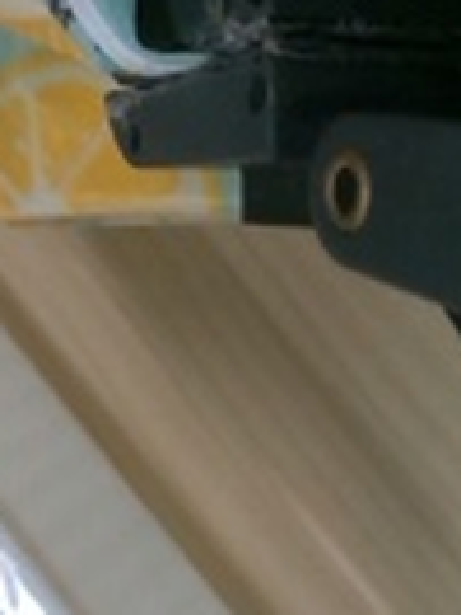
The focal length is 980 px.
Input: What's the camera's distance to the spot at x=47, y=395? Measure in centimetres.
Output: 19.4
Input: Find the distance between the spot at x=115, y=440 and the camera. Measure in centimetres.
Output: 24.9
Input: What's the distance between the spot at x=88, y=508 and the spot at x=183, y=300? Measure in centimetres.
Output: 6.1
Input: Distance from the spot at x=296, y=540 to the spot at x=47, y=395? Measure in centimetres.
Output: 7.2
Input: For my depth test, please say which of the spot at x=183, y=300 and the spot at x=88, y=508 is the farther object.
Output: spot at x=183, y=300
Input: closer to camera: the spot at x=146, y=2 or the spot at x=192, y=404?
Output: spot at x=146, y=2
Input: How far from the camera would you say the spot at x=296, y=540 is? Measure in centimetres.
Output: 23.3
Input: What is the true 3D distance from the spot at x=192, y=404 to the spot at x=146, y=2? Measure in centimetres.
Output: 14.8
